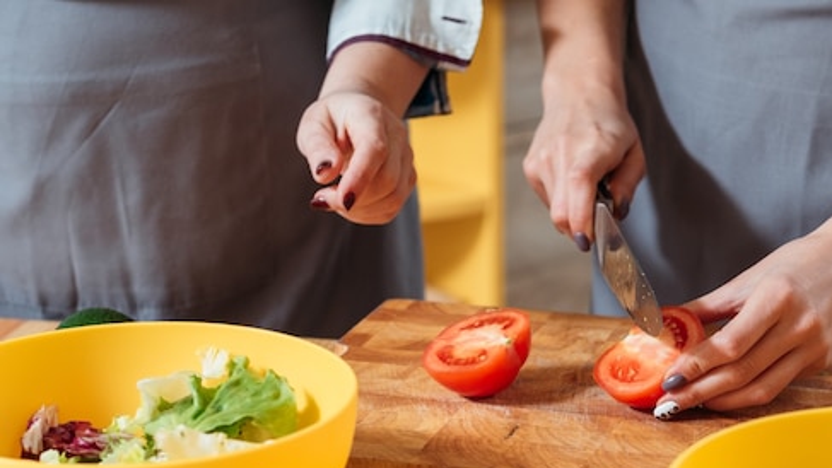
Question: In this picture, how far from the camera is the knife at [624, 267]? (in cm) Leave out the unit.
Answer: 139.8

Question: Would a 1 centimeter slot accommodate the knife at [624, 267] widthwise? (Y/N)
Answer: N

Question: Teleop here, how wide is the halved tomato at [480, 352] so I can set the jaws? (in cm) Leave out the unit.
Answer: 6.9

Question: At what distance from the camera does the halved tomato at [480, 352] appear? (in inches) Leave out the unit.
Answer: 55.1

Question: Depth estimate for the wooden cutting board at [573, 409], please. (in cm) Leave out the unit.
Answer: 138.8

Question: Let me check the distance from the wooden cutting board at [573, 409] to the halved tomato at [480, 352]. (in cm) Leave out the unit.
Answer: 6.9

